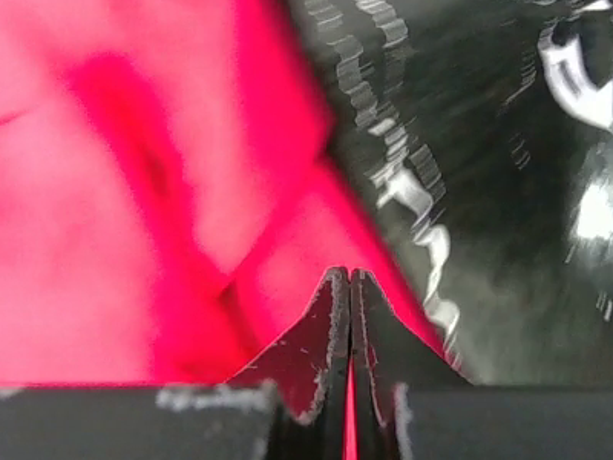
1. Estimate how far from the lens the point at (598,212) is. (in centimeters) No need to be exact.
16 cm, roughly.
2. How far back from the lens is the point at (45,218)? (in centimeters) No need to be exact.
Depth: 21 cm.
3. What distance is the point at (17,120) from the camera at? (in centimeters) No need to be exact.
The depth is 21 cm.
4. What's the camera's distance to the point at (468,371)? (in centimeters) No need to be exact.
Approximately 18 cm.
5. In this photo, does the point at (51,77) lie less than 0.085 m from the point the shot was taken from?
no
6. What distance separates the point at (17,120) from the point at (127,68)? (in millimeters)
Looks like 46 mm.
